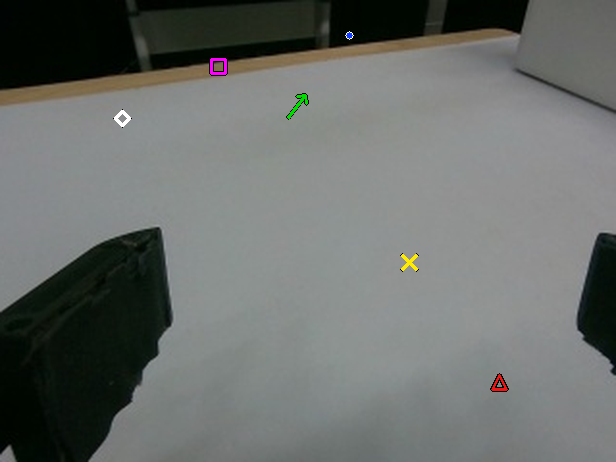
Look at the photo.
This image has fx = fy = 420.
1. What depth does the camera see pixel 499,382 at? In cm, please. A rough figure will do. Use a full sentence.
Pixel 499,382 lies at roughly 17 cm from the camera.
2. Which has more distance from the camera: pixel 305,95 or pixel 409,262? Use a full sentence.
Between pixel 409,262 and pixel 305,95, the greater distance from the camera belongs to pixel 305,95.
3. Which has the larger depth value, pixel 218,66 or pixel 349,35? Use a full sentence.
Of pixel 218,66 and pixel 349,35, the more distant from the viewpoint is pixel 349,35.
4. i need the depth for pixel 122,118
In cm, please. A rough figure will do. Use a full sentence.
The camera sees pixel 122,118 at a depth of 34 cm.
